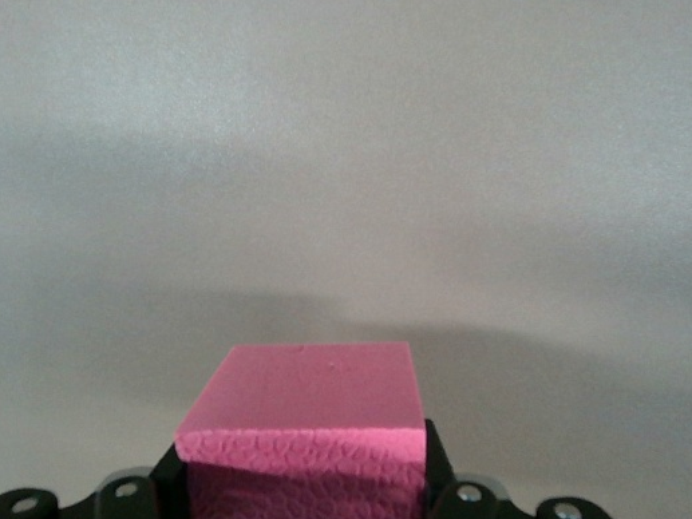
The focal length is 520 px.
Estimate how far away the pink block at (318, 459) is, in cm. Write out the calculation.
Physical size ≈ 5.9 cm
Edge pixels: (182, 459), (423, 459)
Size in pixels = 423 − 182 = 241 px
Depth = focal length × physical size ÷ size in pixels = 520 × 5.9 ÷ 241 = 12.7 cm
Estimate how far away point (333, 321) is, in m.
0.258
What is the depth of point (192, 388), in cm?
27.7
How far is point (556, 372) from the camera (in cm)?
24.6
